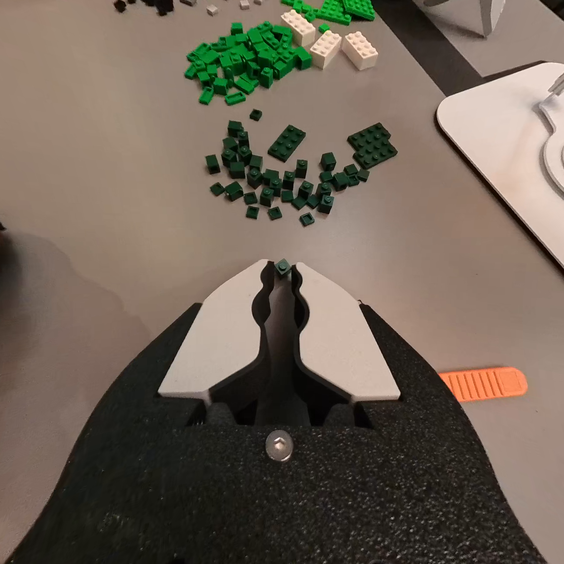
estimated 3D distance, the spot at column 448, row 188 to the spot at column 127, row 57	29.3 centimeters
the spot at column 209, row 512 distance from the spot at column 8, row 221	22.0 centimeters
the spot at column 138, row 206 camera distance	16.5 centimeters
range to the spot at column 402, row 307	15.2 centimeters
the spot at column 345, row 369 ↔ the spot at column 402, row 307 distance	10.2 centimeters
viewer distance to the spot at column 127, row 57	20.8 centimeters
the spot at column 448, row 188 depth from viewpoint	18.2 centimeters
